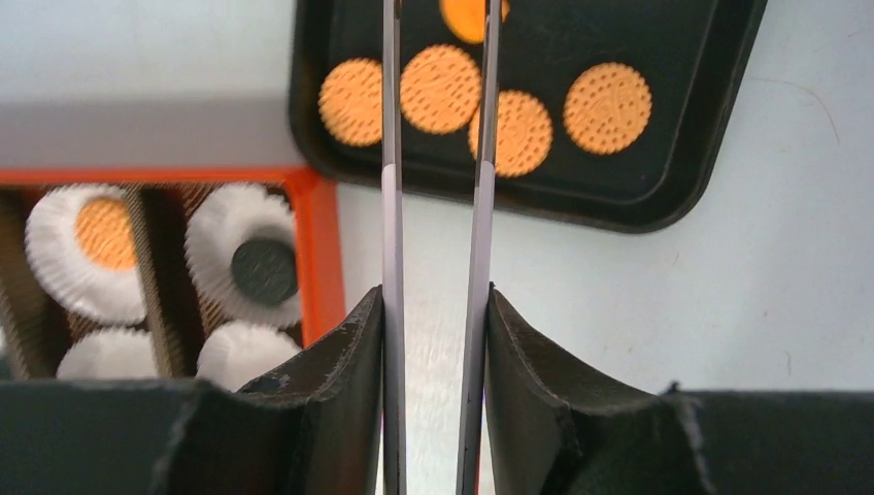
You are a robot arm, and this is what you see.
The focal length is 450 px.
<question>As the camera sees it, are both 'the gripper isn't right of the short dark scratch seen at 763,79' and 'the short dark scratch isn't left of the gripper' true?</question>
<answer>yes</answer>
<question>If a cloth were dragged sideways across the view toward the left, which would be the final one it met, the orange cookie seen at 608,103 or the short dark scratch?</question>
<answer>the orange cookie</answer>
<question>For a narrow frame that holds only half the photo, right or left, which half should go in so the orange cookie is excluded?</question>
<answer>left</answer>
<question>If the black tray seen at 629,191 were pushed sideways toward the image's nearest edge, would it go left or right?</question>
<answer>right</answer>
